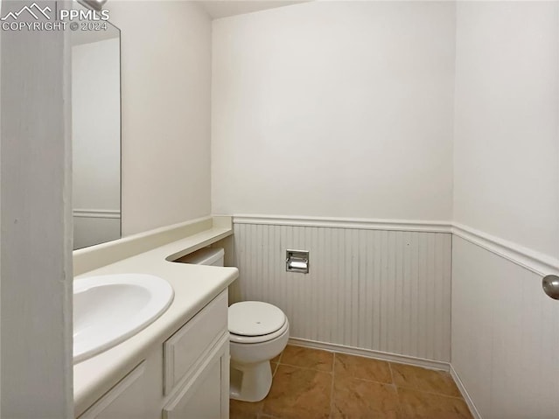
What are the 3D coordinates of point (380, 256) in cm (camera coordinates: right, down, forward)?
(65, 30, 169)

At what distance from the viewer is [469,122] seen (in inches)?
53.8

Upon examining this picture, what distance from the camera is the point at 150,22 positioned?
55.0 inches

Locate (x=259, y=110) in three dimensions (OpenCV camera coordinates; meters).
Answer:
(-0.14, -0.71, 1.89)

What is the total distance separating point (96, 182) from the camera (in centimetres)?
113

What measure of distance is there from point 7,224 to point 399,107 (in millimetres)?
1850

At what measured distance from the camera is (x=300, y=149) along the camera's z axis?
5.99 feet

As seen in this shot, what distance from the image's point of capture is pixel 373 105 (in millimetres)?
1690

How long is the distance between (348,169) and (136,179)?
1.26 metres

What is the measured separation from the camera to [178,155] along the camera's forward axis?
1.66m

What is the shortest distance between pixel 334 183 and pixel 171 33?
4.43ft

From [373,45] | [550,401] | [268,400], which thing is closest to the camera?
[550,401]

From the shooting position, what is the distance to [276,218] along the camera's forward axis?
1.88 meters

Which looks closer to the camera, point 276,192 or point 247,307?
point 247,307

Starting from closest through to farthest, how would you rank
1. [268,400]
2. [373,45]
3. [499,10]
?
[499,10], [268,400], [373,45]

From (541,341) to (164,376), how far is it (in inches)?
45.2

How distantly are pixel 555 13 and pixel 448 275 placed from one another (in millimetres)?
1287

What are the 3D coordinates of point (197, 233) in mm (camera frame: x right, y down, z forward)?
(-559, 161, 1789)

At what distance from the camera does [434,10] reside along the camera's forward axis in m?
1.58

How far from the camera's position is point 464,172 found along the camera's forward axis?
1.42 meters

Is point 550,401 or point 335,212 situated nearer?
point 550,401

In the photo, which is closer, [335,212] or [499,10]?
[499,10]

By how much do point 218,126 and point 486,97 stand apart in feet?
5.34
